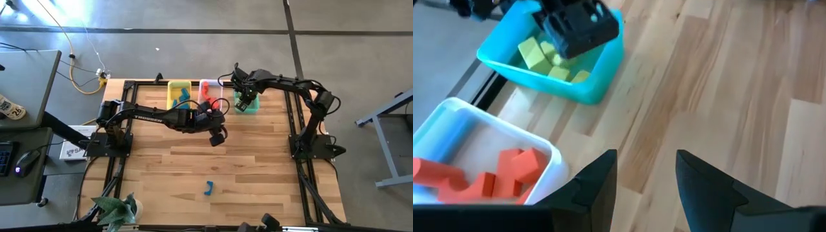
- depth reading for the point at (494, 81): 0.373 m
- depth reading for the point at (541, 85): 0.323 m
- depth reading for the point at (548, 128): 0.326 m
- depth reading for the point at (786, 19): 0.324 m
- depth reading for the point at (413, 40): 2.012 m
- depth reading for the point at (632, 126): 0.300 m
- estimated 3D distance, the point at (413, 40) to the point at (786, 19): 2.646 m
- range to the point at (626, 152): 0.285 m
